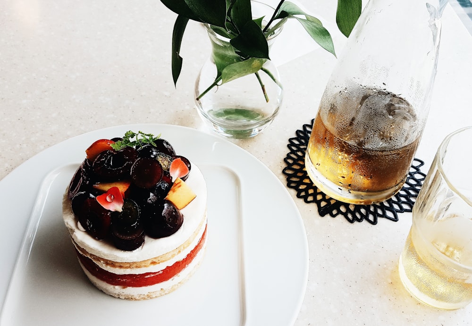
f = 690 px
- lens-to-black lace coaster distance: 17.8 inches
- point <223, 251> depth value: 16.7 inches
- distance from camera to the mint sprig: 16.0 inches
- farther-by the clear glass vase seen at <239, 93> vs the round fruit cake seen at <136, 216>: 3.6 inches
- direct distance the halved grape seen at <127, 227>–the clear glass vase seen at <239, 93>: 5.4 inches
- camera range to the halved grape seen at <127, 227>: 14.5 inches
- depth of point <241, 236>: 16.9 inches
